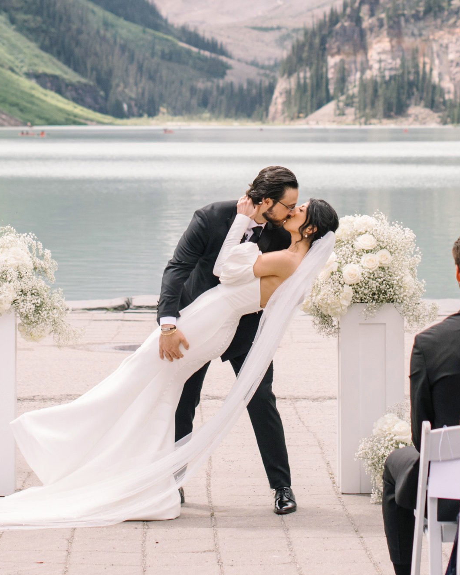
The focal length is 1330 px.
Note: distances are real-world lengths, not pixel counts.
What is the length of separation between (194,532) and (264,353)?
3.19 feet

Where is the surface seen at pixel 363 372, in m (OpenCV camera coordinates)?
(0.75, 0.47, 7.45)

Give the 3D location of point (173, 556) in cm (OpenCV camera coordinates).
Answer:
(-25, 122, 617)

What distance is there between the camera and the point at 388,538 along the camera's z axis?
17.0 ft

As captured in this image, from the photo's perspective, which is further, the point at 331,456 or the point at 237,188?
the point at 237,188

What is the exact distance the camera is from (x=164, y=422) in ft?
23.1

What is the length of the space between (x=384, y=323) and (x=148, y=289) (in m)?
16.0

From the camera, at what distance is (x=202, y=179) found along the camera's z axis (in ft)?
201

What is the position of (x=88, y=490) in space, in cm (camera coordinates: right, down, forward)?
(-73, 104, 697)

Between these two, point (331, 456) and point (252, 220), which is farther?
point (331, 456)

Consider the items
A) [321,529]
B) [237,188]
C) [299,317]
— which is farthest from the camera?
[237,188]

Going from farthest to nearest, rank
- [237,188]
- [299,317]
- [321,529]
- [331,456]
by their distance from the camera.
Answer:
1. [237,188]
2. [299,317]
3. [331,456]
4. [321,529]

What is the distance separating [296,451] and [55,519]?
2.14 m

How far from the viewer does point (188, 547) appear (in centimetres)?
634

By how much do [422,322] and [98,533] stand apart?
2.25 m

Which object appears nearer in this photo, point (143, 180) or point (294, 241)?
point (294, 241)

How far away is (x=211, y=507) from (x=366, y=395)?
1.07 m

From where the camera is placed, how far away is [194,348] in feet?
23.1

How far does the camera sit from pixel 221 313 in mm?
6977

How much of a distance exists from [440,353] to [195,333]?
236 centimetres

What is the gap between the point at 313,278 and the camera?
7118 mm

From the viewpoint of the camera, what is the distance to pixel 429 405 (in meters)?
4.91

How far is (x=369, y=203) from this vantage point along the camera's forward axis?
44249mm
